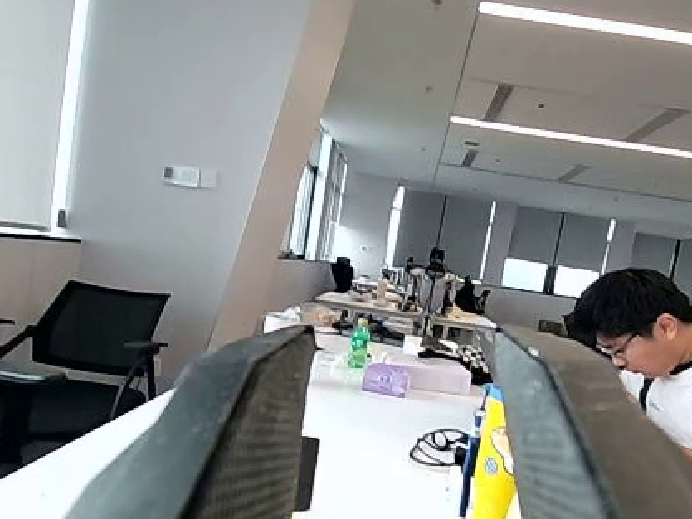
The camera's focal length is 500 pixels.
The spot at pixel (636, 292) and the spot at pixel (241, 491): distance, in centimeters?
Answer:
121.9
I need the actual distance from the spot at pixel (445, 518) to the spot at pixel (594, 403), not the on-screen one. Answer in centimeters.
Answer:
71.1
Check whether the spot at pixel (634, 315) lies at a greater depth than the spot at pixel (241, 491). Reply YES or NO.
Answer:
YES
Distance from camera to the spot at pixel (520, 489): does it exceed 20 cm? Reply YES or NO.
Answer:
NO
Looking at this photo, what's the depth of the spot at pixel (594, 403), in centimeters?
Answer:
6.3
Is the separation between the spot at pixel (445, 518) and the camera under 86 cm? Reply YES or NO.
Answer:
YES
